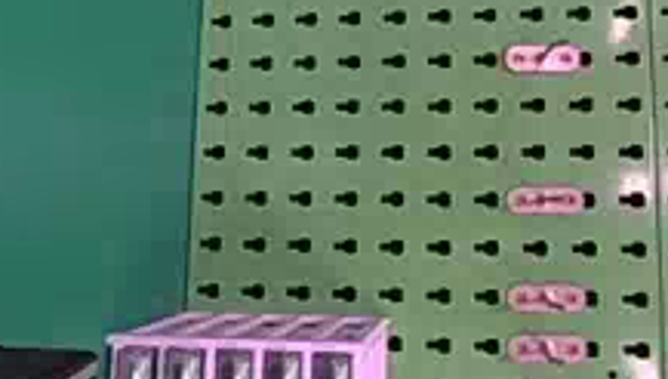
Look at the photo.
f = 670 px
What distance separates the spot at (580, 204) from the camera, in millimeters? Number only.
667
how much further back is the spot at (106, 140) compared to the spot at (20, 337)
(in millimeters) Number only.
92
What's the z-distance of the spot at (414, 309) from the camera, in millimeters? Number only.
706
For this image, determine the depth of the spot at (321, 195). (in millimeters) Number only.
730
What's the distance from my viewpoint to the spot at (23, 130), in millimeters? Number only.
496
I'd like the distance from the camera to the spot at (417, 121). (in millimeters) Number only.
710
